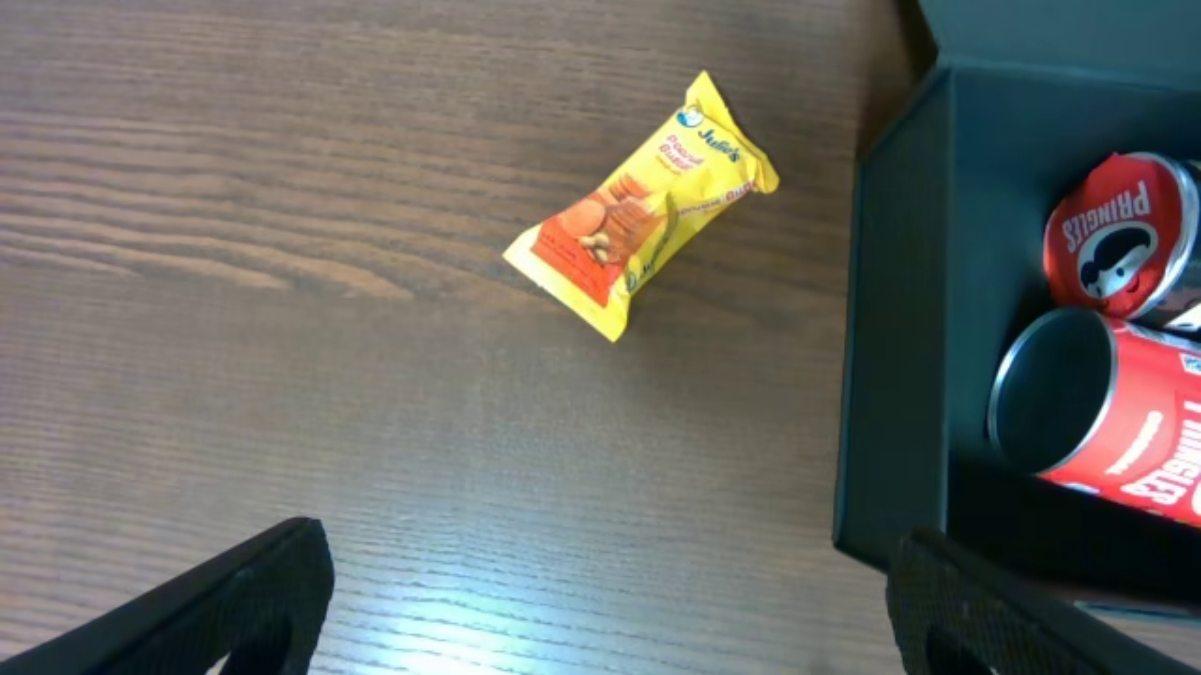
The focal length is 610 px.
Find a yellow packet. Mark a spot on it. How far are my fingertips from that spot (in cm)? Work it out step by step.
Where the fingertips would meet: at (599, 554), depth ~ 9.5 cm
Yellow packet: at (590, 254), depth ~ 26.3 cm
Forward = object depth - fingertip depth = 26.3 - 9.5 = 16.8 cm
Right of the fingertips ~ -0.6 cm
Down from the fingertips ~ -7.0 cm
Straight-line distance = sqrt(forward**2 + right**2 + down**2) = sqrt(16.8**2 + (-0.6)**2 + (-7.0)**2) = 18.2 cm
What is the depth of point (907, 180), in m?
0.238
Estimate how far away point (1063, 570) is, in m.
0.258
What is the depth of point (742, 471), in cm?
27.0
